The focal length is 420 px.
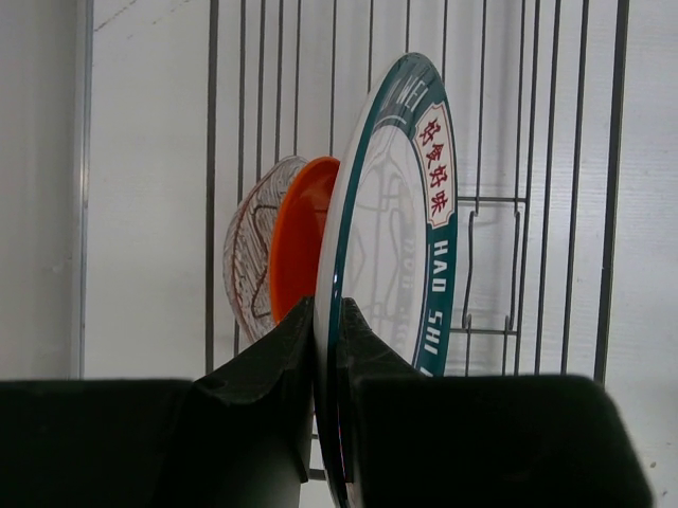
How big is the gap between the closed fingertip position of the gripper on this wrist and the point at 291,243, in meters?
0.10

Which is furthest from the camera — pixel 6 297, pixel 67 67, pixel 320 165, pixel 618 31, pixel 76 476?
pixel 67 67

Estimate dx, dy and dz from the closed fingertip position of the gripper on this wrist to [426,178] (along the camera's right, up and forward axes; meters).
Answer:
(0.051, 0.060, 0.075)

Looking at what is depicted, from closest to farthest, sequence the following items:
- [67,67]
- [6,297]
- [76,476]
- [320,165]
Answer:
[76,476], [320,165], [6,297], [67,67]

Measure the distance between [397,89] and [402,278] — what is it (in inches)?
3.72

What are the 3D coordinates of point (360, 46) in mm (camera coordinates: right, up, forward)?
(16, 187, 360)

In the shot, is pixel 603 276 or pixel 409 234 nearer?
pixel 409 234

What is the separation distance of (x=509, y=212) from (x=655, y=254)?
127mm

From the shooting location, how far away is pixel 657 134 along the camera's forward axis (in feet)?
1.12

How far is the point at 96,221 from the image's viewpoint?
39.4 centimetres

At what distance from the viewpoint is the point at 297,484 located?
8.0 centimetres

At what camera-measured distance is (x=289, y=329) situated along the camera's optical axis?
0.11 meters

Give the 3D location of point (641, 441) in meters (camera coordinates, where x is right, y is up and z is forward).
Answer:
(0.259, -0.158, 0.355)

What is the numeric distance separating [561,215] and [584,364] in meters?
0.13

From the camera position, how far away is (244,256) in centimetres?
24.1

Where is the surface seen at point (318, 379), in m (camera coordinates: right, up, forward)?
(-0.006, -0.031, 0.108)

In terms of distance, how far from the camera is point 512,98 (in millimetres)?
351

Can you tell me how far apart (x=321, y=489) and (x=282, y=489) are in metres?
0.36

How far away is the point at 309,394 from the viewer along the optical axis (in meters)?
0.10

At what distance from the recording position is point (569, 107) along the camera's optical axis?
13.65 inches

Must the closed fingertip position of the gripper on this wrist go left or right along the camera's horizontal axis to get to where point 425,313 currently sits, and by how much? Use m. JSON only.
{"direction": "right", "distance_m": 0.055}

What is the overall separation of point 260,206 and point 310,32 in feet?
0.68

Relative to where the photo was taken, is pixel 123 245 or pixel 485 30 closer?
pixel 485 30

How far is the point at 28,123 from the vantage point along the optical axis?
0.38 metres

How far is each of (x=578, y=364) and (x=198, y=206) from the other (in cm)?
36.8

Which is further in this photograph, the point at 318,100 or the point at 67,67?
the point at 67,67

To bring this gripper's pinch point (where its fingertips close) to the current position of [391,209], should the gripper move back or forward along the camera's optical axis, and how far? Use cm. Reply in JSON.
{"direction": "forward", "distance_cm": 4.9}
